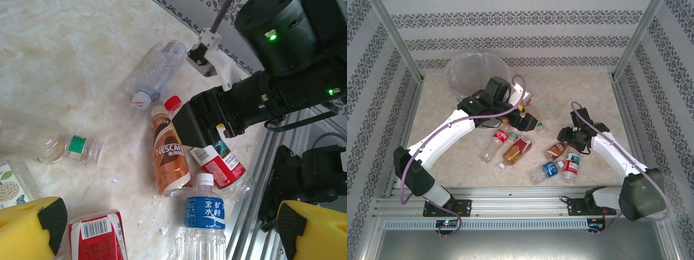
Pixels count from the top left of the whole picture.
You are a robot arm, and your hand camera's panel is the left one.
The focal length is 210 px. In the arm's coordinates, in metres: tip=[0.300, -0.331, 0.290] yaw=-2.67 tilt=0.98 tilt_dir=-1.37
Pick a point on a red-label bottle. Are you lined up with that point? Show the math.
Red-label bottle: at (98, 238)
Where the gripper would land if lowered vertically: (110, 229)
Error right in the image ≈ -0.014 m
Error up in the image ≈ -0.011 m
Image right, in the arm's axes = (cos(yaw), sin(yaw)) = (cos(-2.67), sin(-2.67)) = (-0.891, -0.454)
Image up, in the arm's axes = (-sin(yaw), cos(yaw)) = (0.454, -0.891)
Move = error right * image right + error up * image up = -0.014 * (-0.891, -0.454) + (-0.011) * (0.454, -0.891) = (0.007, 0.016) m
Target = tip + move = (0.300, -0.331) + (0.007, 0.016) = (0.307, -0.315) m
Length of the move = sqrt(0.007^2 + 0.016^2) = 0.017 m
Lined up (within 0.02 m)? 0.017 < 0.02, so yes
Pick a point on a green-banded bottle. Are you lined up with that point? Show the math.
Green-banded bottle: at (60, 147)
Where the gripper would land if lowered vertically: (110, 229)
Error right in the image ≈ -0.088 m
Error up in the image ≈ 0.121 m
Image right, in the arm's axes = (cos(yaw), sin(yaw)) = (cos(-2.67), sin(-2.67)) = (-0.891, -0.454)
Image up, in the arm's axes = (-sin(yaw), cos(yaw)) = (0.454, -0.891)
Move = error right * image right + error up * image up = -0.088 * (-0.891, -0.454) + 0.121 * (0.454, -0.891) = (0.133, -0.068) m
Target = tip + move = (0.300, -0.331) + (0.133, -0.068) = (0.433, -0.399) m
Length of the move = sqrt(0.133^2 + (-0.068)^2) = 0.149 m
Lined up (within 0.02 m)? 0.149 >= 0.02, so no
